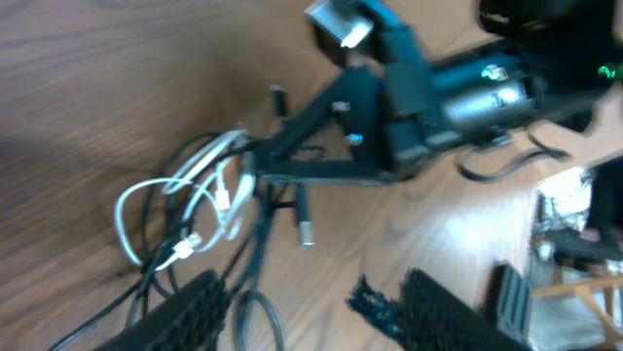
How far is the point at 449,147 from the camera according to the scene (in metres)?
0.139

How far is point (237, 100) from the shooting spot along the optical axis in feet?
1.316

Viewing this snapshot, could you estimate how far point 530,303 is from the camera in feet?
1.630

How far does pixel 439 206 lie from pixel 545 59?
385mm

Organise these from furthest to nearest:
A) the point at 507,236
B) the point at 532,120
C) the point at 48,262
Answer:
the point at 507,236 > the point at 48,262 > the point at 532,120

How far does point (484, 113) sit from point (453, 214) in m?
0.404

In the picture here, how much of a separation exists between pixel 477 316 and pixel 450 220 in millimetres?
488

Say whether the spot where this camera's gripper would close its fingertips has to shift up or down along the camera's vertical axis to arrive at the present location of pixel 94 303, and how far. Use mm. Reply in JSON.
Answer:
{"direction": "down", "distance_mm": 68}

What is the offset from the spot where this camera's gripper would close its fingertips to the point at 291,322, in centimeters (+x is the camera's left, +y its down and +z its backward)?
(2.2, 11.5, -22.7)

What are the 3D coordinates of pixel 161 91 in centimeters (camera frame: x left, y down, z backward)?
(17.3, -9.6, -35.5)

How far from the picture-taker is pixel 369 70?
0.172 metres

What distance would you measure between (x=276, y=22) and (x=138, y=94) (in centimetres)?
26.0

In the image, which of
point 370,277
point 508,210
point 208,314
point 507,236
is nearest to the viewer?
point 208,314

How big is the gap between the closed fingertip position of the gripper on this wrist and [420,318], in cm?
3.2

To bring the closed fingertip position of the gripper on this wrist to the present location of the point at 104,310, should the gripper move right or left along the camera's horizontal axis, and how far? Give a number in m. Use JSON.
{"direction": "left", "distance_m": 0.168}

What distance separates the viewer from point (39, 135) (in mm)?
279

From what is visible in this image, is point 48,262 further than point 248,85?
No

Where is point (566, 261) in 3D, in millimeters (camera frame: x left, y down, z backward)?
(-1404, 476, -1743)

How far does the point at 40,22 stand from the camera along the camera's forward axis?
1.051 feet

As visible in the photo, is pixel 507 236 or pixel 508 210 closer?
pixel 507 236

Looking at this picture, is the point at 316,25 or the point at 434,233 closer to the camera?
the point at 316,25

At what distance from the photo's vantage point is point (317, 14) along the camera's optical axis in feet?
0.664

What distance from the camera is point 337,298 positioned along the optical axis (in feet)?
1.174

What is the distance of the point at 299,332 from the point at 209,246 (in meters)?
0.127

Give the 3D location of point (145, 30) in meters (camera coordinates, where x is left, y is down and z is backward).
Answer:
(0.203, -0.175, -0.377)

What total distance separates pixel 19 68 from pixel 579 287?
2.216m

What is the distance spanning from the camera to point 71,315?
0.791 feet
